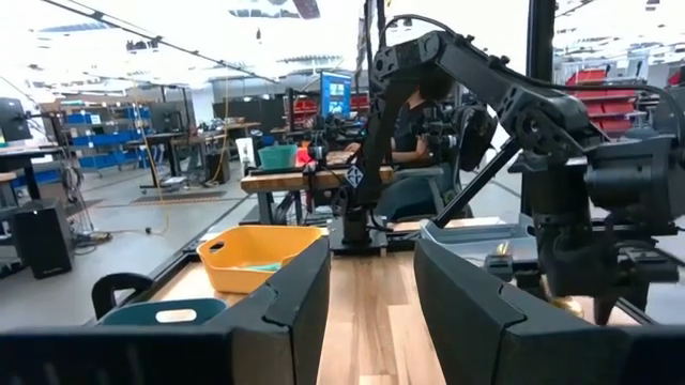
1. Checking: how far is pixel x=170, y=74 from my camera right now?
4.94 meters
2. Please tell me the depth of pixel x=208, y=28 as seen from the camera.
4.58 meters
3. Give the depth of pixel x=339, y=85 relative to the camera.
2.83 meters
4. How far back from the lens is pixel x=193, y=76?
5.02 meters
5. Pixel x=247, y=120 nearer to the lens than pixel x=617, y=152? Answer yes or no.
No
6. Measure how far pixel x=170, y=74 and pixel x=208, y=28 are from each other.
0.91 meters
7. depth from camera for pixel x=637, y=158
0.31 meters
